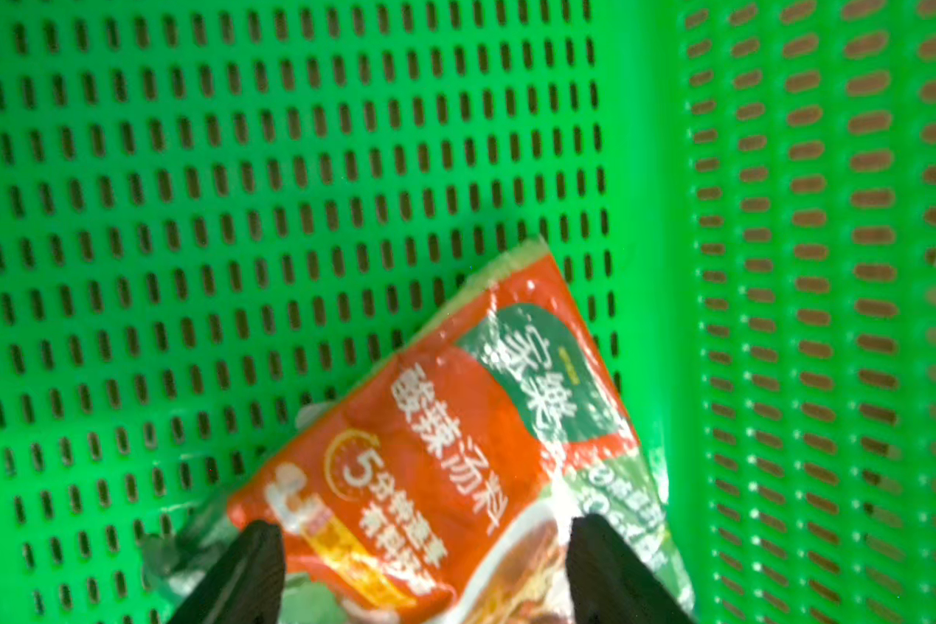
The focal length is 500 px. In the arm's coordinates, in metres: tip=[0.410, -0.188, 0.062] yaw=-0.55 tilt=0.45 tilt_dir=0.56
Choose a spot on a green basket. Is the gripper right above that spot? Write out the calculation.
Green basket: pixel (172, 74)
Where the gripper would land: (413, 469)
Error right in the picture ≈ -0.057 m
Error up in the picture ≈ 0.091 m
Picture right, in the arm's axes = (cos(yaw), sin(yaw)) = (cos(-0.55), sin(-0.55)) = (0.853, -0.523)
Picture up, in the arm's axes = (-sin(yaw), cos(yaw)) = (0.523, 0.853)
Move = error right × picture right + error up × picture up = -0.057 × (0.853, -0.523) + 0.091 × (0.523, 0.853) = (-0.001, 0.107) m
Target = tip + move = (0.410, -0.188) + (-0.001, 0.107) = (0.409, -0.081) m
Distance to move = √((-0.001)² + 0.107²) = 0.107 m
Lined up (within 0.02 m)? 0.107 ≥ 0.02, so no
